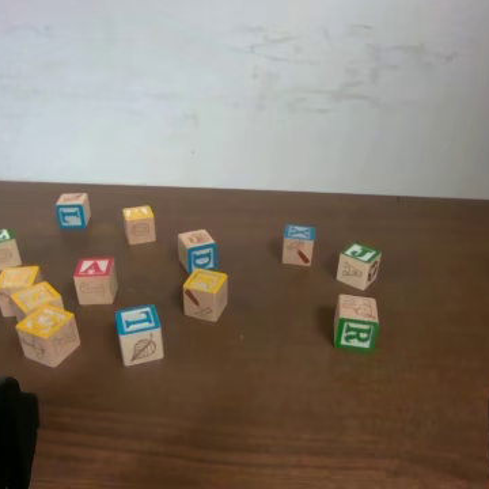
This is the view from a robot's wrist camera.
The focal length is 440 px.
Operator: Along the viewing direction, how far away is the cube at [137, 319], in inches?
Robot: about 13.0 inches
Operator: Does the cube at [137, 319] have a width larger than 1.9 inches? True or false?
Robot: false
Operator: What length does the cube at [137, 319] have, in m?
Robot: about 0.042 meters
